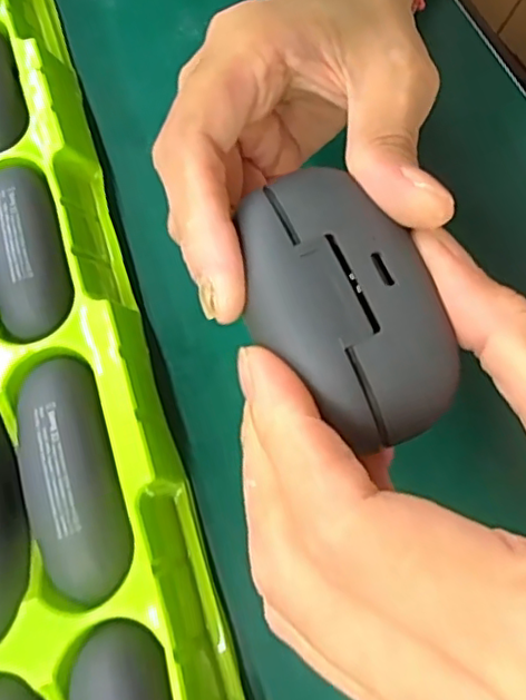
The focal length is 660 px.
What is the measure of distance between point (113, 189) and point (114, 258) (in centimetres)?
3.5

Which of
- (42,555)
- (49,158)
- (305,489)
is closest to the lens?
(305,489)

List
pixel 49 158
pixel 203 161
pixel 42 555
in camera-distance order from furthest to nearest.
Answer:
pixel 49 158, pixel 42 555, pixel 203 161

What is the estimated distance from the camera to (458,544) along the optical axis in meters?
0.124

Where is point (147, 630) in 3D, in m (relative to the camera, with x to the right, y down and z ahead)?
(-0.030, 0.068, 0.199)

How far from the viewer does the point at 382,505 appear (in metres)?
0.128

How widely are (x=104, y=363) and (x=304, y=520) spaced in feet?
0.341

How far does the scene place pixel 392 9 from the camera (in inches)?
7.46

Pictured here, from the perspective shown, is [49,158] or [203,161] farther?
[49,158]

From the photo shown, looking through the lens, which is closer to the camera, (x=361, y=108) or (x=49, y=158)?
(x=361, y=108)

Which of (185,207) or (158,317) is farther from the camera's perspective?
(158,317)

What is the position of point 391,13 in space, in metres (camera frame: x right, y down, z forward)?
(0.040, -0.105, 0.188)

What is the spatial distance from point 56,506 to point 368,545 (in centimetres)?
10.5

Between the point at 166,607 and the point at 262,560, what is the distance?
0.213 ft

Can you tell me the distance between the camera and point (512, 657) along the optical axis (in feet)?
0.383

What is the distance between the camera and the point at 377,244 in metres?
0.158

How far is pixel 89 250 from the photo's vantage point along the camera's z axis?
23.5cm

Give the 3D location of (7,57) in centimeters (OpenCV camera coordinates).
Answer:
(-10.5, -11.9, 24.8)

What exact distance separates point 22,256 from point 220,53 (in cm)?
9.7

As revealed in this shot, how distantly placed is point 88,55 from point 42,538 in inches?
7.81

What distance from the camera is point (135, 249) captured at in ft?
0.840

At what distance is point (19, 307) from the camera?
219 millimetres

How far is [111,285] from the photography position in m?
0.241
